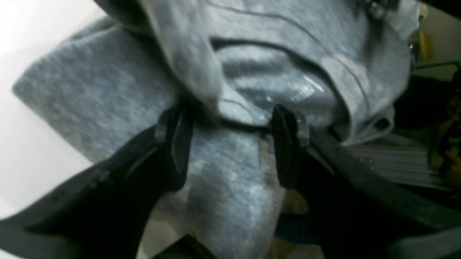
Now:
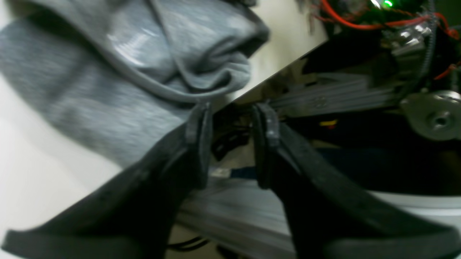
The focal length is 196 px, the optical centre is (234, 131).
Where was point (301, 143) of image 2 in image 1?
on the gripper
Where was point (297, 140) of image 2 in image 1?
on the gripper
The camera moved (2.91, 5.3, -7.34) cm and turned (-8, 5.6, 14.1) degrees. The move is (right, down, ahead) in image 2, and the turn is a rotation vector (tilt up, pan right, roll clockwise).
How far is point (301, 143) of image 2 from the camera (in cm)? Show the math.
In image 1: it moves with the camera, so can't triangulate
Depth ≈ 7.7 cm
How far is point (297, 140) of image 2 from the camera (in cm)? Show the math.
In image 1: it moves with the camera, so can't triangulate
Depth ≈ 7.9 cm
